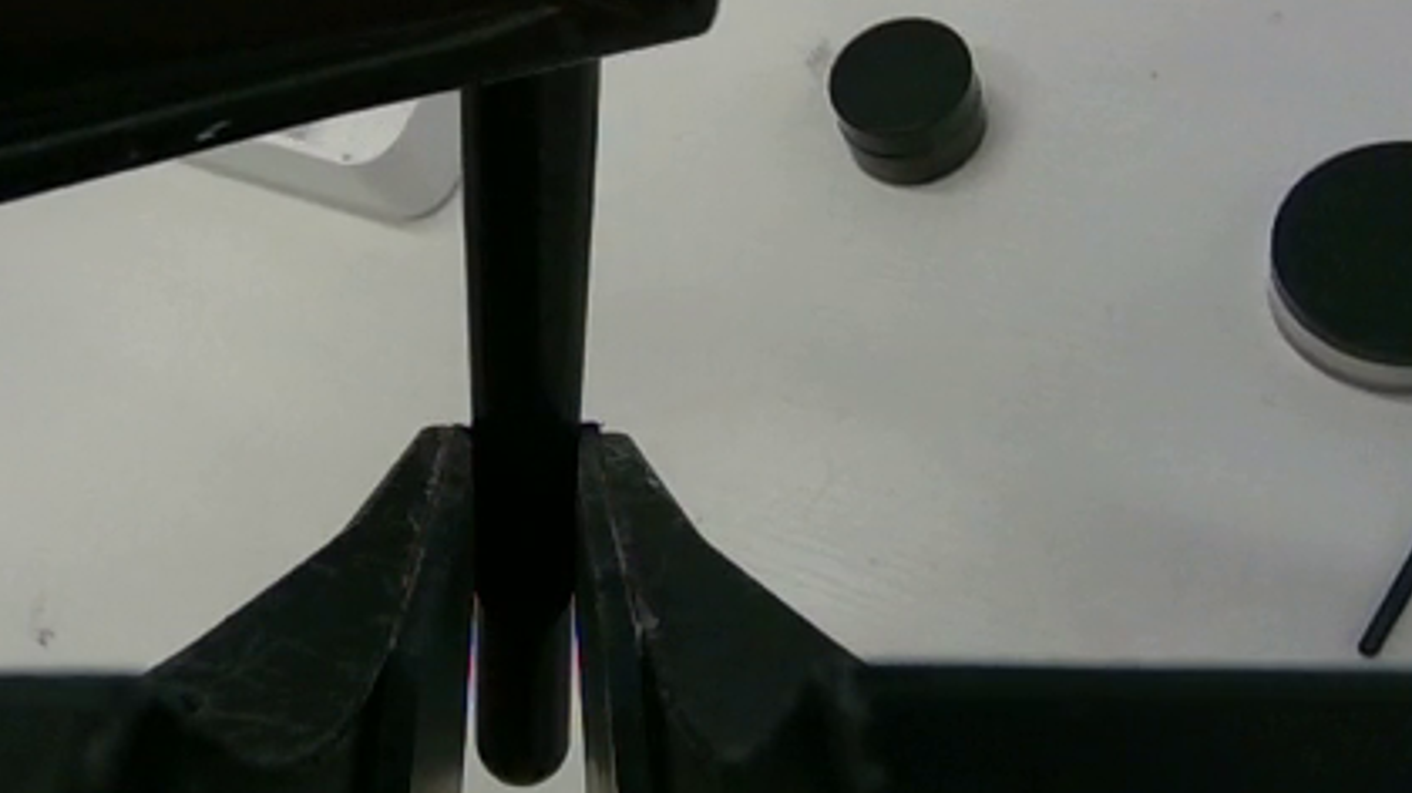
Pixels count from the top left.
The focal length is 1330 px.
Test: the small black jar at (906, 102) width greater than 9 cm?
No
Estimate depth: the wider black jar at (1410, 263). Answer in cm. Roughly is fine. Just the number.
33
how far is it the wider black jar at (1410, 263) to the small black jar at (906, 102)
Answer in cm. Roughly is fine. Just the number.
14
